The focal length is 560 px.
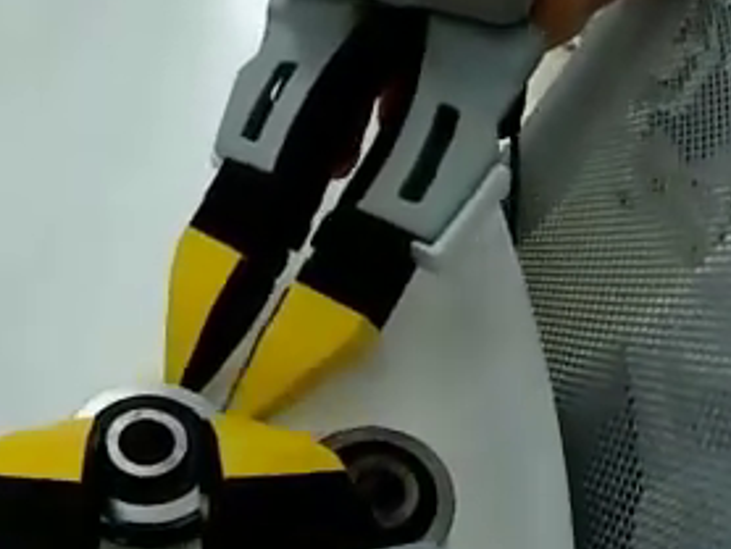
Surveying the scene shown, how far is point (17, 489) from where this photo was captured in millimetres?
71

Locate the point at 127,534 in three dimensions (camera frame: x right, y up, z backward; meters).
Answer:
(-0.050, -0.064, -0.114)

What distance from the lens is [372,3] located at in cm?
15.1

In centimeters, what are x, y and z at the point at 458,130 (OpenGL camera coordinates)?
(2.5, 3.5, -13.6)

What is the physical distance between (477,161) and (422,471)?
77 millimetres

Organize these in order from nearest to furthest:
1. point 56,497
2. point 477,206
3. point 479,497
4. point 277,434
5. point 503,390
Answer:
point 56,497
point 277,434
point 477,206
point 479,497
point 503,390

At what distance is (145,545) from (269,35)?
0.147m

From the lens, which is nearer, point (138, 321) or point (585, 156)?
point (138, 321)

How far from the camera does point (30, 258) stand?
17.9 centimetres

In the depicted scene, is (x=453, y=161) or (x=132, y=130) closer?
(x=453, y=161)

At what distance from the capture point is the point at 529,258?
0.285m

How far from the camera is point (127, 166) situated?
0.774ft

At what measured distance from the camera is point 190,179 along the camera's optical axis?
0.240 meters

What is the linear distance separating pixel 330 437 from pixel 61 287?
0.109 metres

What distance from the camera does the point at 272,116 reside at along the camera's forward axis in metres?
0.150

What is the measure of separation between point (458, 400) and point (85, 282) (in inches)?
5.31

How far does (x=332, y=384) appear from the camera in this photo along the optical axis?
17.5 cm

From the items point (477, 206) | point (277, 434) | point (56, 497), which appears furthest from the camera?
point (477, 206)

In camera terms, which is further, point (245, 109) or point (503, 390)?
point (503, 390)

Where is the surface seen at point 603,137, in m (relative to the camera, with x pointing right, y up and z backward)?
(0.126, 0.061, -0.263)

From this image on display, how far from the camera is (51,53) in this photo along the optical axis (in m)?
0.318

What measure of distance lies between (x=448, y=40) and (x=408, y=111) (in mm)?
22

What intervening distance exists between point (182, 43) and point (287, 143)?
276 millimetres
